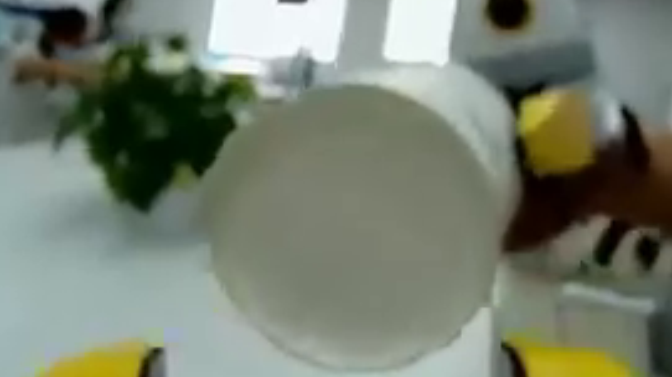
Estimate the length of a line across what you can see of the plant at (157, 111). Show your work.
True size ~ 24.7 cm
Endpoints: (107, 183), (191, 63)
Apparent size = sqrt((191 - 107)**2 + (183 - 63)**2) = 146 px
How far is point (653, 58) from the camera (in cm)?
467.7
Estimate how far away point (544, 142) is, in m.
0.152
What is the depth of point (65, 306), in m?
0.582
